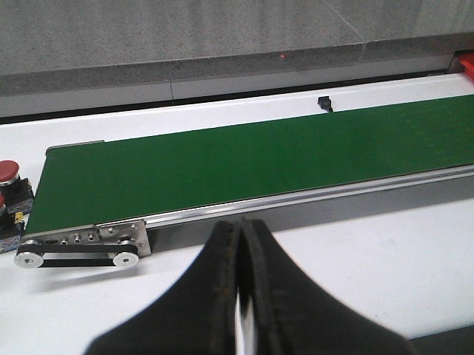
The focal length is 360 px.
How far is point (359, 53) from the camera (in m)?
0.70
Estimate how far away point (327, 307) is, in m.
0.07
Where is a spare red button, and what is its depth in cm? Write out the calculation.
Position in the image: (7, 172)
Edges: (9, 160), (9, 183)
Size in the image = 183 - 160 = 23 px
Real size ≈ 3.2 cm
Depth = focal length · real size / size in the image = 360 · 3.2 / 23 = 50.1 cm
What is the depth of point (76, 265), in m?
0.41
